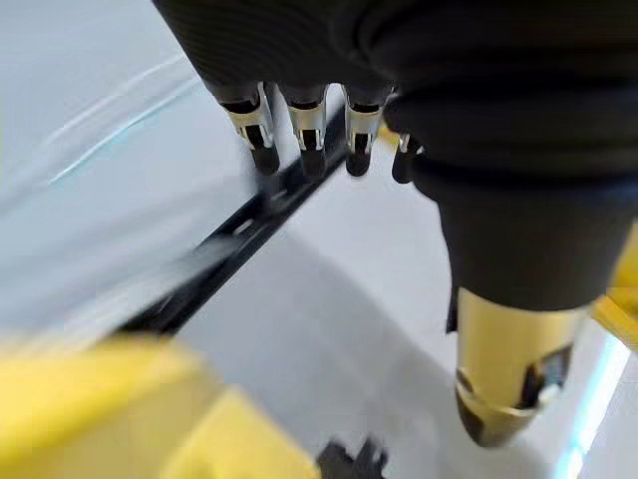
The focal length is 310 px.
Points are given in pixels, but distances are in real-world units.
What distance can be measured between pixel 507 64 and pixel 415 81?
0.053 ft

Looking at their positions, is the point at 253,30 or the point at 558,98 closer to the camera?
the point at 558,98

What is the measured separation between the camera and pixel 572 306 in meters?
0.064

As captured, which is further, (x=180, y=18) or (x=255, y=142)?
(x=255, y=142)

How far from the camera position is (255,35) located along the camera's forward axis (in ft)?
0.243

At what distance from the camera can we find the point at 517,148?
0.174 feet

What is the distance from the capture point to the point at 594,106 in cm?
4.6

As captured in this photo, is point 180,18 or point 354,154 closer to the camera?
point 180,18

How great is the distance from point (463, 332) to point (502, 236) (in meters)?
0.032

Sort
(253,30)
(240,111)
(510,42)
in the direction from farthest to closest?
(240,111), (253,30), (510,42)

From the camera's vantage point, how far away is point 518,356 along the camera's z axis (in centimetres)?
7.3

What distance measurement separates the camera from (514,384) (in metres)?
0.079

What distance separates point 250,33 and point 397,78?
38mm

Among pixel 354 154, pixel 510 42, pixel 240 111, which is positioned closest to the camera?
pixel 510 42

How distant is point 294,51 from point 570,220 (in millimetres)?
69

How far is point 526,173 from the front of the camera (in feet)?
0.178

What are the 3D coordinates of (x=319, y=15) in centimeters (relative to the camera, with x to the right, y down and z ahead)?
(-0.1, -5.1, 6.5)

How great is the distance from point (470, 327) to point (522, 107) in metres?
0.051

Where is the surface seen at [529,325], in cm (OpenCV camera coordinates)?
(4.4, 1.5, 6.8)

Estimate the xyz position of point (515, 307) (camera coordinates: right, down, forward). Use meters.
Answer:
(0.041, 0.011, 0.067)

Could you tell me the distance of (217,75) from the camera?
89 mm

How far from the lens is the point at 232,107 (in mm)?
126
